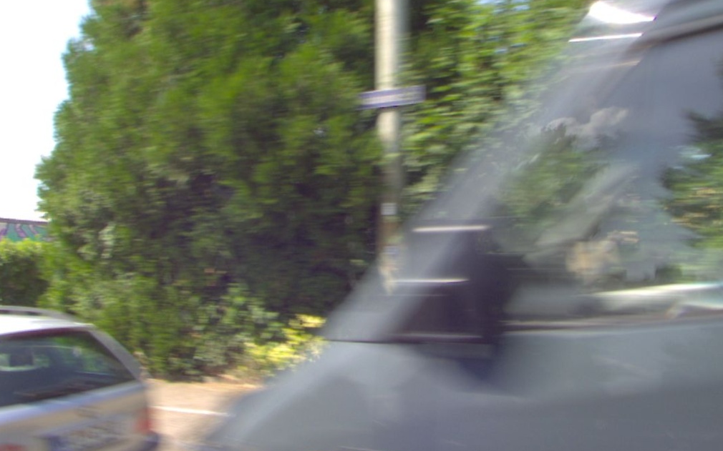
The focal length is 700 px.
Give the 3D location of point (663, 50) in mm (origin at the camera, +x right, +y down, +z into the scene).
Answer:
(631, -347, 1607)

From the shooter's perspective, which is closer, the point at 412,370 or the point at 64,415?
the point at 412,370

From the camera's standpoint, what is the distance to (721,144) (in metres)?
3.08

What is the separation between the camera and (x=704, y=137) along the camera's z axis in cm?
306

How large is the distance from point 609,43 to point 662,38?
122 millimetres

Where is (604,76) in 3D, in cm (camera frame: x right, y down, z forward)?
(53, -31, 166)

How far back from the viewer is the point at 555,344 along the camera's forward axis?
159 cm

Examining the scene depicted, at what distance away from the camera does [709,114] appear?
3.01 m

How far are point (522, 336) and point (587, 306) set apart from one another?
17 cm

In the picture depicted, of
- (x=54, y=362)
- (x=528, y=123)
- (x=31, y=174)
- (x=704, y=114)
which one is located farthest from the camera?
(x=31, y=174)

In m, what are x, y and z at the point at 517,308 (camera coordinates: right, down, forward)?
(0.35, 0.19, 1.63)

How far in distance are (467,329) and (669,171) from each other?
1.93 metres

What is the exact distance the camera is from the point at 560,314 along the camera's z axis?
1753 mm

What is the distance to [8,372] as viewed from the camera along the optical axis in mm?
4029

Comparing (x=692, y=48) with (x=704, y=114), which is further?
(x=704, y=114)

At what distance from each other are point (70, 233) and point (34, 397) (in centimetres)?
893

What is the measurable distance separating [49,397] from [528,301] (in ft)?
9.29

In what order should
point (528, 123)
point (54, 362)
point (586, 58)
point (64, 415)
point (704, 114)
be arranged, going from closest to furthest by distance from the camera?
point (586, 58) < point (528, 123) < point (704, 114) < point (64, 415) < point (54, 362)

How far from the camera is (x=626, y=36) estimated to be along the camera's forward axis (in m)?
1.70

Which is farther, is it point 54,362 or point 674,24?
point 54,362

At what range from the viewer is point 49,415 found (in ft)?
11.2

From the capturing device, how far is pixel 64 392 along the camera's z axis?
11.7ft

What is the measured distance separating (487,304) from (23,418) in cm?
271
